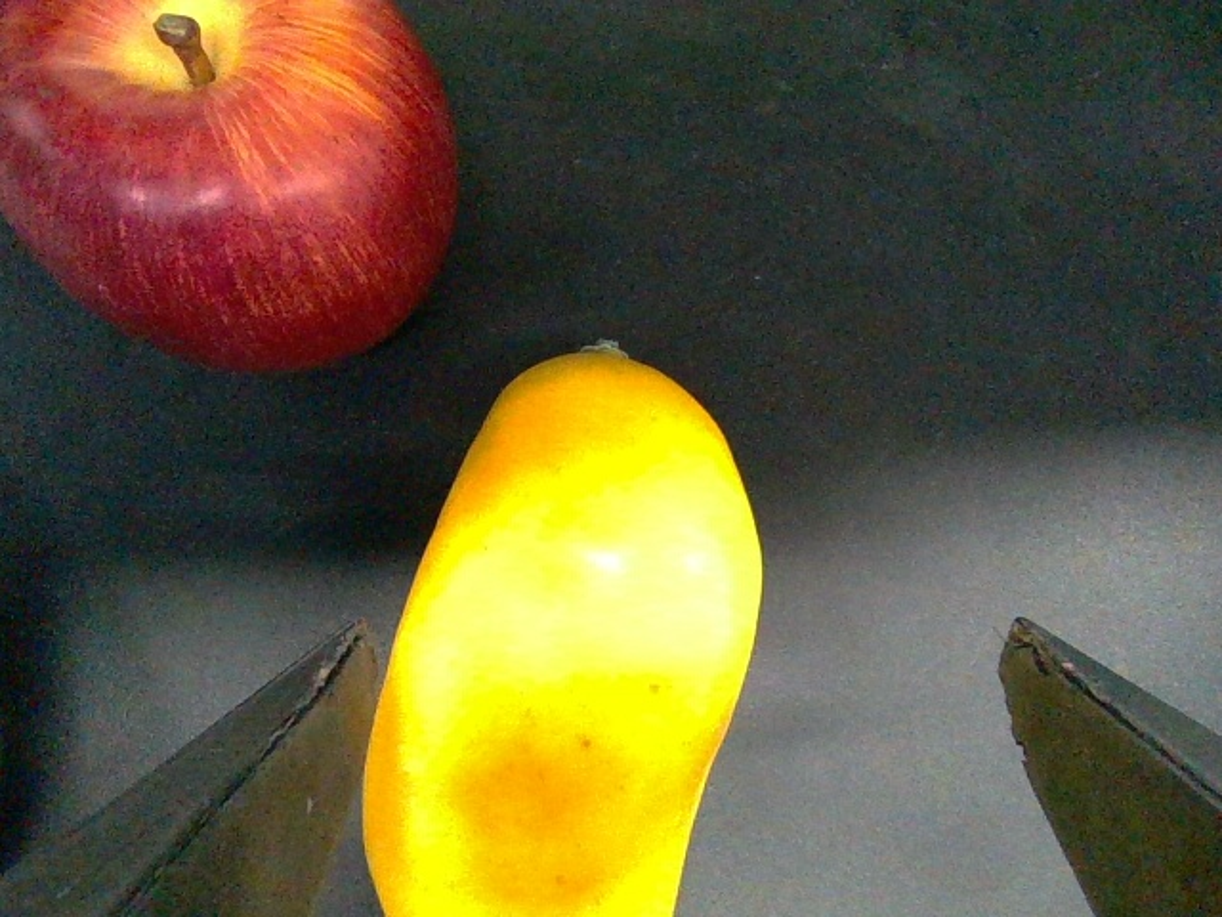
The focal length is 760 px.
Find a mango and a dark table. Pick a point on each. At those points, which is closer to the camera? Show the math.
Mango: at (575, 652), depth ≈ 10.8 cm
Dark table: at (955, 287), depth ≈ 19.4 cm
Comparison: 10.8 < 19.4
Answer: mango
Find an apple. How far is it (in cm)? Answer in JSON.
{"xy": [231, 172], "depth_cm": 11.2}
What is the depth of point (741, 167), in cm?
19.6
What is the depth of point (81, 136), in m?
0.111
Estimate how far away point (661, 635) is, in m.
0.110
